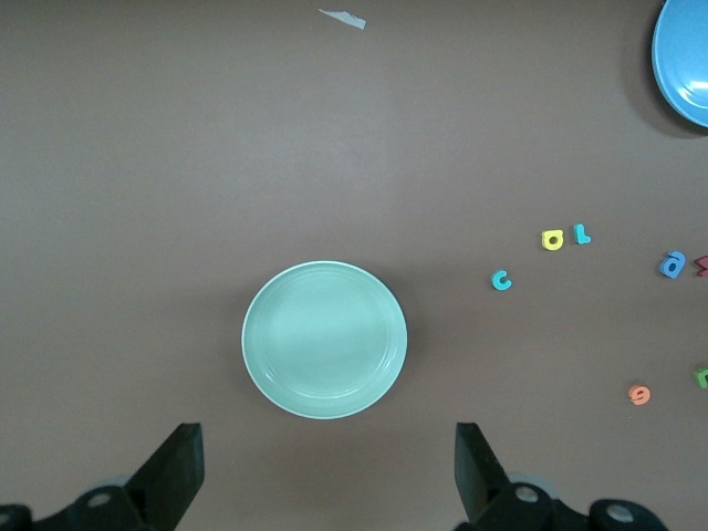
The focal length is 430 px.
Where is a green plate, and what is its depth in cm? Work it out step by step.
Position in the image: (323, 337)
Endpoints: (242, 340), (406, 340)
Apparent size = 406 − 242 = 164 px
Physical size ≈ 19.7 cm
Depth = focal length × physical size / apparent size = 430 × 19.7 / 164 = 51.7 cm
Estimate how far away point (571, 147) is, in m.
0.52
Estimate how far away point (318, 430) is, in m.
0.56
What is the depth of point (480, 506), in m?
0.12
